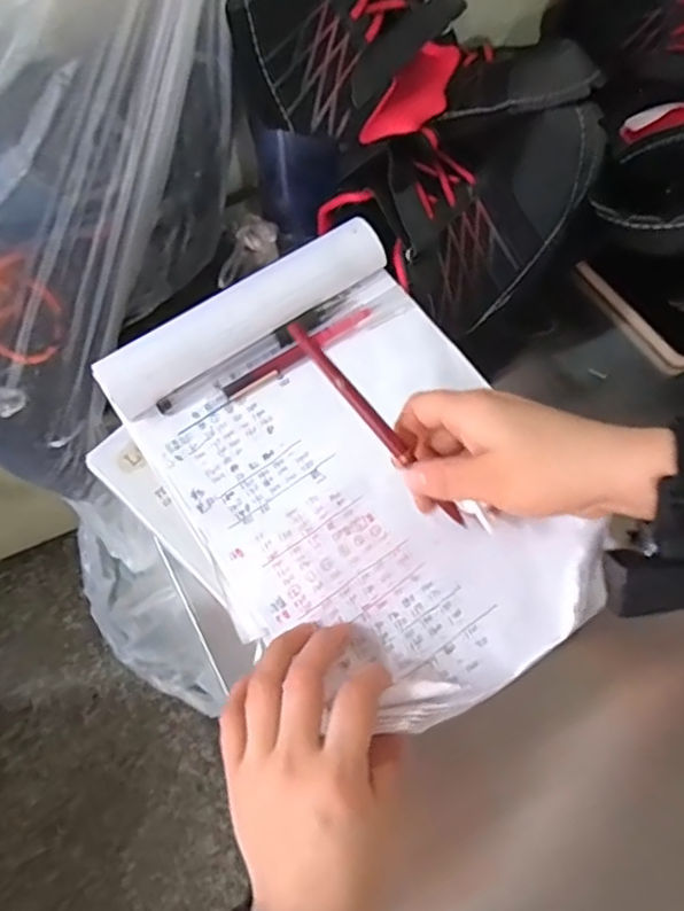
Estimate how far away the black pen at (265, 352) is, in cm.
43.2
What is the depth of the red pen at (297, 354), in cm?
43.2
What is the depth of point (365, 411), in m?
0.37
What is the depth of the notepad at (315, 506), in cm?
39.4
